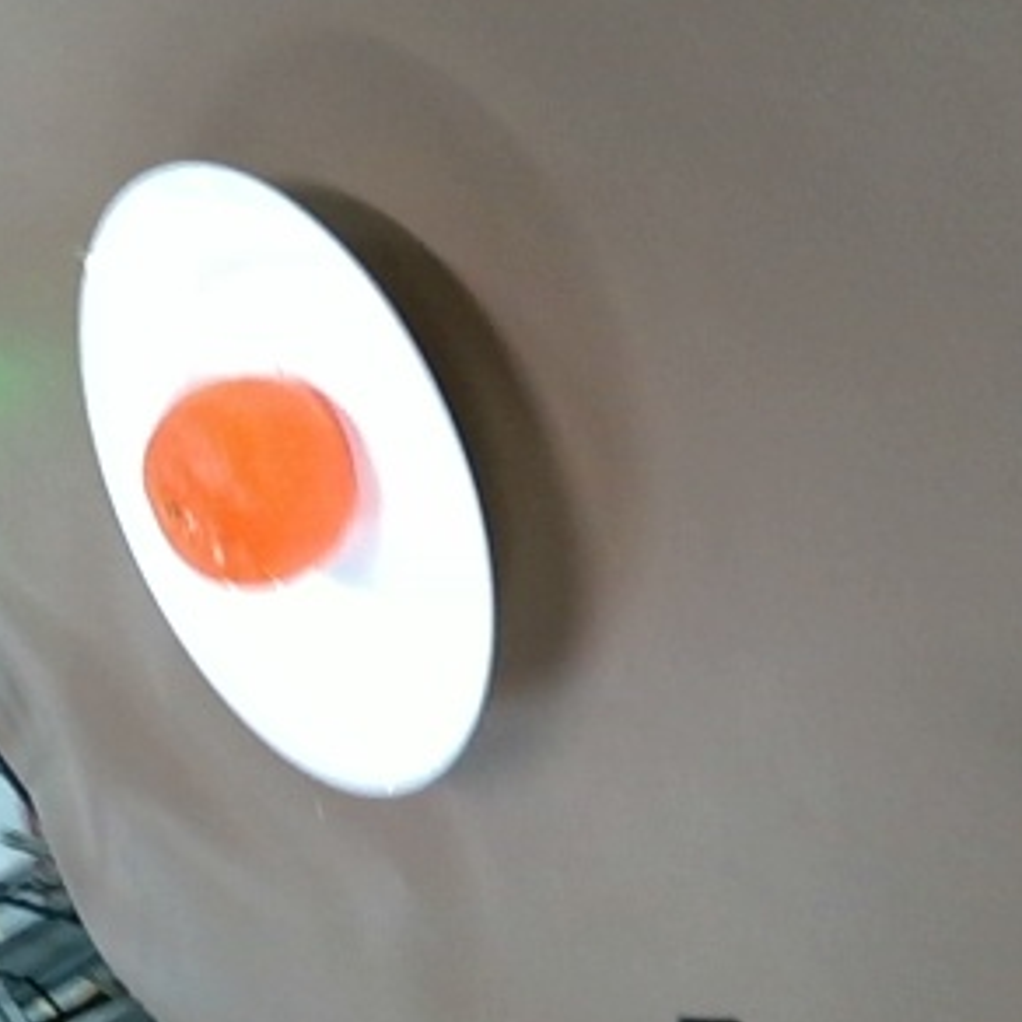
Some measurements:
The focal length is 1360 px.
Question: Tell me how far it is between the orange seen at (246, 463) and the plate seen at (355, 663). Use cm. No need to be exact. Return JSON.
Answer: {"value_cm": 9}

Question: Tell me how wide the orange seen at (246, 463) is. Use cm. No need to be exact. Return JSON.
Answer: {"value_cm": 7}

